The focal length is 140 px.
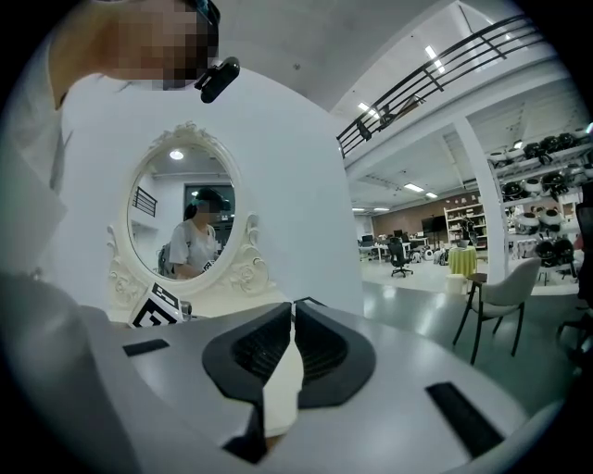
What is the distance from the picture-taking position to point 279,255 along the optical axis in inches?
22.64

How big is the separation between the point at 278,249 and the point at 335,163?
66.6 centimetres

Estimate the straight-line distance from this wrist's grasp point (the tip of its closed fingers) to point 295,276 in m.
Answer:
0.510

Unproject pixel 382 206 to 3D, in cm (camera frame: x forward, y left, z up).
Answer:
(454.6, -300.6, 102.7)

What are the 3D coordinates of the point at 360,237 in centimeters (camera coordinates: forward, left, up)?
(470.7, -220.8, -6.9)

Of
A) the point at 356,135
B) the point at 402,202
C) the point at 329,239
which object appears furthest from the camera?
the point at 402,202

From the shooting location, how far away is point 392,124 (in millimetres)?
1723

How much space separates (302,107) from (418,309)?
2.618 metres

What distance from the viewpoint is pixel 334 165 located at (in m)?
0.822

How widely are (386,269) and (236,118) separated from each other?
480.5 centimetres

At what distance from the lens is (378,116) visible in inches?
86.80

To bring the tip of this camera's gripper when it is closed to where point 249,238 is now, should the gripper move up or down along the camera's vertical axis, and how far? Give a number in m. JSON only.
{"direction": "up", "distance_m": 0.042}

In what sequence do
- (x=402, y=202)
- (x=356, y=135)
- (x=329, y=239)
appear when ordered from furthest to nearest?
(x=402, y=202)
(x=356, y=135)
(x=329, y=239)

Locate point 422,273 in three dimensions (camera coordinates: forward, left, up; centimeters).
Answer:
(282.2, -314.7, -97.0)

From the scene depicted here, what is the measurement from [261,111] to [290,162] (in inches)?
14.14

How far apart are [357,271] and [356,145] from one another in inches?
130.58

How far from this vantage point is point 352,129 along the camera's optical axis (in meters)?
3.076

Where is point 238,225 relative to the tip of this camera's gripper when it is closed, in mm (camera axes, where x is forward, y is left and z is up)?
(406, 221, 92)

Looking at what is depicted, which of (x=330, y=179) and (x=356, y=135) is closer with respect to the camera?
(x=330, y=179)

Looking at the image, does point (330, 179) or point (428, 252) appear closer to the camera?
point (330, 179)

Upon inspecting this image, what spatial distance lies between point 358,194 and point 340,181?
3.645 metres

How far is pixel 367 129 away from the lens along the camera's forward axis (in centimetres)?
250.4

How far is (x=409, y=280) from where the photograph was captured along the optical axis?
8.589 feet

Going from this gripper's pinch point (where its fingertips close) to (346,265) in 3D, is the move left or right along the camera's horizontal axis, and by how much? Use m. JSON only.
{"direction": "right", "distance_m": 0.277}

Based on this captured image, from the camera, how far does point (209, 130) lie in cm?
47.0

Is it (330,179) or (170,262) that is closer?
(170,262)

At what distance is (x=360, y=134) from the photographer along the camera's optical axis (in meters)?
2.707
